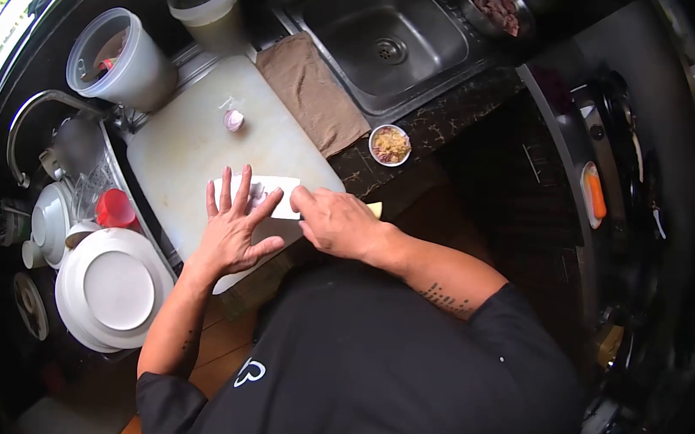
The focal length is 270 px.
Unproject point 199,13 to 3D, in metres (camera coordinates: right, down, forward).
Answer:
(-0.255, -0.361, 0.309)

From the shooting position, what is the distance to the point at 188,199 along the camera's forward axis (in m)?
0.45

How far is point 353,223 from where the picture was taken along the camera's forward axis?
1.107 feet

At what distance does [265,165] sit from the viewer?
46.0 centimetres

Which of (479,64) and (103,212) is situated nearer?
(103,212)

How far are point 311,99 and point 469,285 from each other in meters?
0.44

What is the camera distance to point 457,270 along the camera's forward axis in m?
0.32

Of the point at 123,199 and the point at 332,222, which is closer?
the point at 332,222

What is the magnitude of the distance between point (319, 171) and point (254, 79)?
0.23 m

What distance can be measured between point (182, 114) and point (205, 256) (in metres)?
0.32

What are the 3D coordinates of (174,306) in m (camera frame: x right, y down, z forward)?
(-0.237, 0.130, 0.298)

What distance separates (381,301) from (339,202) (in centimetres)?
14.1

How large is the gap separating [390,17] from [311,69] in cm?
42.8

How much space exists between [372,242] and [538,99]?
2.228ft

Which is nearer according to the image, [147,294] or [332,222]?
[332,222]

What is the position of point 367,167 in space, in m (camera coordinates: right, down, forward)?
(0.041, -0.099, 0.526)

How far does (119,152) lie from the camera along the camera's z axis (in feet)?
1.32

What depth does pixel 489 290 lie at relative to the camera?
30.6 centimetres

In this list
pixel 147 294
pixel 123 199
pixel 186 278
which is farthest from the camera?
pixel 123 199

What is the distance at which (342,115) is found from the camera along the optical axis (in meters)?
0.50

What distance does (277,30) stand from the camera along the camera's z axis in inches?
18.57

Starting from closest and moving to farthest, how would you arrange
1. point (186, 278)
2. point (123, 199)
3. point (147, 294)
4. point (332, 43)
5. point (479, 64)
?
point (186, 278) < point (147, 294) < point (123, 199) < point (479, 64) < point (332, 43)

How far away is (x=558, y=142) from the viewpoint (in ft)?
1.88
